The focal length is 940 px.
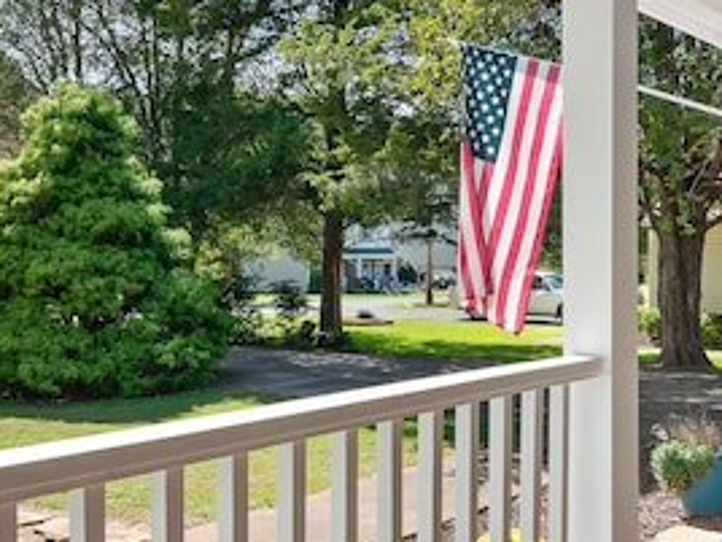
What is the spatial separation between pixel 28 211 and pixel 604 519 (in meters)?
6.94

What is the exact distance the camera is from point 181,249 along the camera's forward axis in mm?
9107

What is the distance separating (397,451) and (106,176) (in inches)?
282

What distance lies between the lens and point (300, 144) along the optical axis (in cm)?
1090

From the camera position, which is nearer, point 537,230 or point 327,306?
point 537,230

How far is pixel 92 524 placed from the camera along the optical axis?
1.36m

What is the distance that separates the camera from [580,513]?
2587mm

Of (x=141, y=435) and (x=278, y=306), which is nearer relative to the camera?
(x=141, y=435)

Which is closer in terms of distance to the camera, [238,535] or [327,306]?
[238,535]

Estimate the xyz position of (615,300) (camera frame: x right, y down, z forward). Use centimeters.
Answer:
(70, 8, 258)

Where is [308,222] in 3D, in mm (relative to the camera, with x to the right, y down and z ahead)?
(-651, -606, 11558)

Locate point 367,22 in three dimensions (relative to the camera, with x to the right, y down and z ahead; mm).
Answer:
(78, -2935, 10989)

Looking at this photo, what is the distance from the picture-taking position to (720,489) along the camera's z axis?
462cm

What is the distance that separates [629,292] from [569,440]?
0.45m

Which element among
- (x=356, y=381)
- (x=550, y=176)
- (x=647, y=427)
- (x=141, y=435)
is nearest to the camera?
(x=141, y=435)

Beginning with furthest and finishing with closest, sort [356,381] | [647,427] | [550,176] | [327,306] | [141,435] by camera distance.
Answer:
1. [327,306]
2. [356,381]
3. [647,427]
4. [550,176]
5. [141,435]

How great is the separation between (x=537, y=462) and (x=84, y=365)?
6600mm

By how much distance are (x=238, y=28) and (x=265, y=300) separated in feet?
11.5

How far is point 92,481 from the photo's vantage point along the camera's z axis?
4.37 feet

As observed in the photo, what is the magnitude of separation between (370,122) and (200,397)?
360 centimetres

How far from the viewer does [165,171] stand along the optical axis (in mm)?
10910

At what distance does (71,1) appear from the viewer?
10035mm

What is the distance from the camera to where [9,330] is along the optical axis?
8.15 metres
